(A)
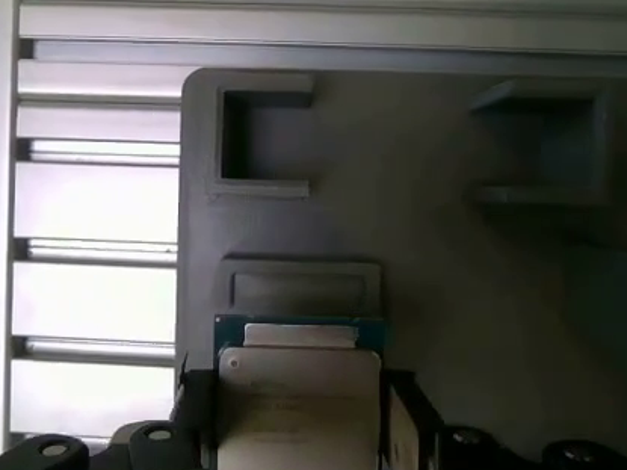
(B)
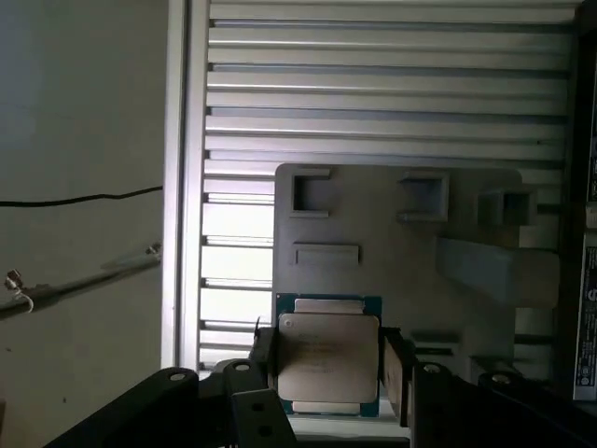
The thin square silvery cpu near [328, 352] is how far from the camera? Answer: about 6in
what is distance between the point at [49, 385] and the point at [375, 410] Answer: about 58in
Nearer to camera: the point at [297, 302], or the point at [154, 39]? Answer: the point at [297, 302]
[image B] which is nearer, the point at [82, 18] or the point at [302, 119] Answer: the point at [302, 119]
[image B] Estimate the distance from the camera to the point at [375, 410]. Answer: about 6in
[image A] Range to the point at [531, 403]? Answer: about 9in
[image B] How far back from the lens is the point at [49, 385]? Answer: about 49in
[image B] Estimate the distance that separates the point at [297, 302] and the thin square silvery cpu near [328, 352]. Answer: about 1in
